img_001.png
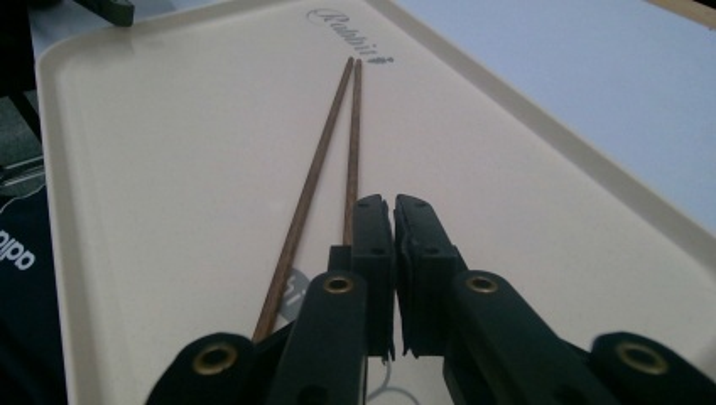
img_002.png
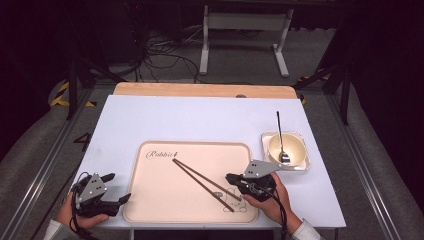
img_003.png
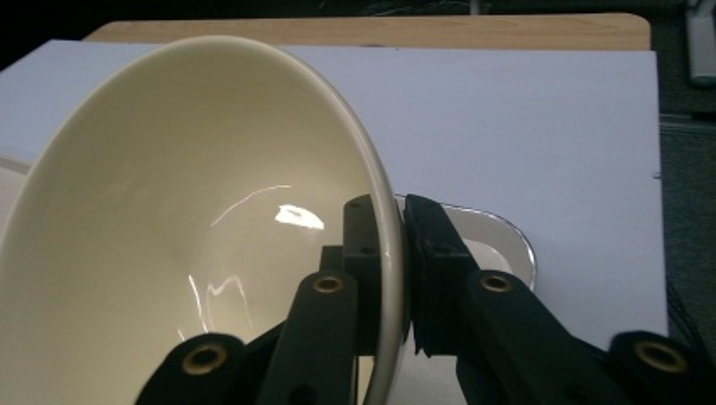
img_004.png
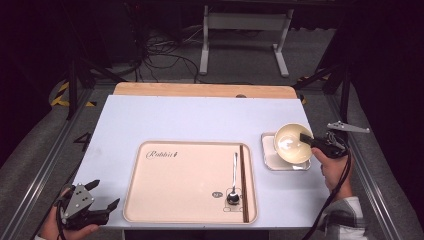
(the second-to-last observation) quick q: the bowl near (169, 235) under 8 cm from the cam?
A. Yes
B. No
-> B
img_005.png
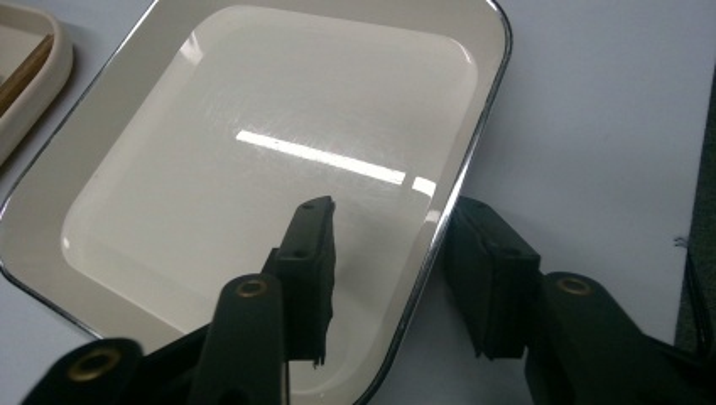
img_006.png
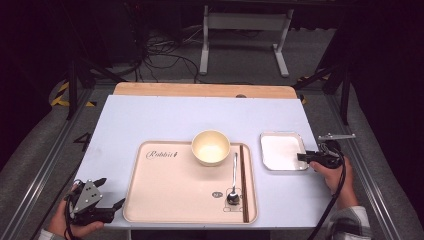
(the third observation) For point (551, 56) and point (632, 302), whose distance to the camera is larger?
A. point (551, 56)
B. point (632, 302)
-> A
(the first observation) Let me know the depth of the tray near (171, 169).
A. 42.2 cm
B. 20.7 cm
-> B
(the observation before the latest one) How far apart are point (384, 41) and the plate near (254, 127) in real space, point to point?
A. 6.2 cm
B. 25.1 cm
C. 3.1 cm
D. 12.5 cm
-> A
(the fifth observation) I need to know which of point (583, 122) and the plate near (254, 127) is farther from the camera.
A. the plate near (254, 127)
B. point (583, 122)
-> A
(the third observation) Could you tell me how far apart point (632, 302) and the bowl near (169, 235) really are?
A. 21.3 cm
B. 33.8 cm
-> A
